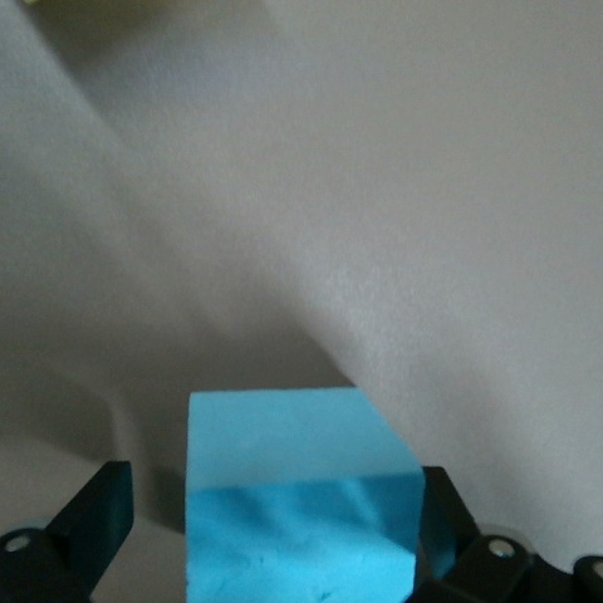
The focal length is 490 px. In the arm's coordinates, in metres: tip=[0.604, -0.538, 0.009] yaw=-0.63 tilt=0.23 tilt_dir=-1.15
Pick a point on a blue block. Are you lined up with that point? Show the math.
Blue block: pixel (297, 503)
Going straight down, the gripper lands at: (276, 490)
Gap right in the picture: about 0.001 m
Gap up in the picture: about 0.023 m (measured in the arm's xy plane; from this camera angle, the point appears below the landing spot)
Picture right, in the arm's axes = (cos(yaw), sin(yaw)) = (cos(-0.63), sin(-0.63)) = (0.808, -0.589)
Picture up, in the arm's axes = (-sin(yaw), cos(yaw)) = (0.589, 0.808)
Move = gap right * picture right + gap up * picture up = 0.001 * (0.808, -0.589) + 0.023 * (0.589, 0.808) = (0.014, 0.018) m
New position = tip + move = (0.604, -0.538) + (0.014, 0.018) = (0.618, -0.520) m
Length of the move = sqrt(0.014^2 + 0.018^2) = 0.023 m
Lined up (within 0.02 m)? 0.023 >= 0.02, so no
